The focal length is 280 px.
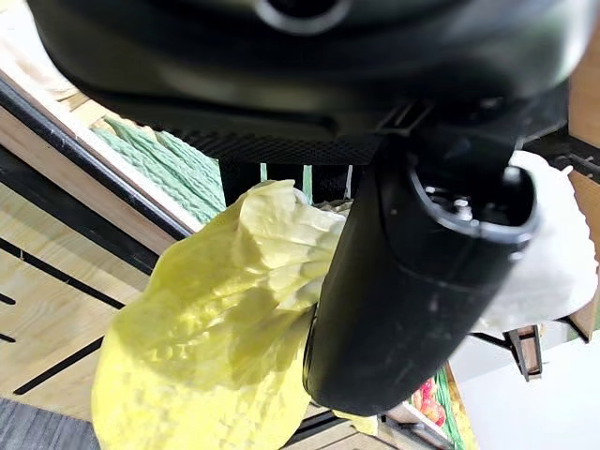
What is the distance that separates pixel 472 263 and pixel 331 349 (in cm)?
3.9

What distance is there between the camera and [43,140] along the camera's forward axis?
22.7 cm

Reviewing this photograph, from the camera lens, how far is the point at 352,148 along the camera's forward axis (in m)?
0.071

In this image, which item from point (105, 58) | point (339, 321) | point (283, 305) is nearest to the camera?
point (105, 58)

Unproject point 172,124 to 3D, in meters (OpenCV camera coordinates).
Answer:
(-0.028, -0.022, 0.056)

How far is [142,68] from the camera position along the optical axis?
4.3cm

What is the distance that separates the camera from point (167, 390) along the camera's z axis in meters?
0.099

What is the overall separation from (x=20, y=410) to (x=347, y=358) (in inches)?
36.39

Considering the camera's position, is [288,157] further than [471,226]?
Yes

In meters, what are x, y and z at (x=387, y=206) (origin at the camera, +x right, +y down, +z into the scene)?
(0.013, -0.005, 0.051)

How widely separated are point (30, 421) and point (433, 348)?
3.109 ft

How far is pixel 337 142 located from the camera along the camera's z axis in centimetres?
6.7

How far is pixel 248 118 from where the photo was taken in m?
0.053

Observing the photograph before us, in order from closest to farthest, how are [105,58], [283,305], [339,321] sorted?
[105,58], [339,321], [283,305]

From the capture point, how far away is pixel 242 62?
42 mm

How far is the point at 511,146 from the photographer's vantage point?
5.0 cm

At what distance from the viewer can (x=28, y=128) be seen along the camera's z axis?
0.723 ft

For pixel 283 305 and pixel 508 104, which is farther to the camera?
pixel 283 305

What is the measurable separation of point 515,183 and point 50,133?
31.0 cm

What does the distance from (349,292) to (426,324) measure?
1.6 centimetres

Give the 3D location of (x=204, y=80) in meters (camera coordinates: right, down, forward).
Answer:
(-0.017, -0.024, 0.045)

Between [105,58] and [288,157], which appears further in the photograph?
[288,157]
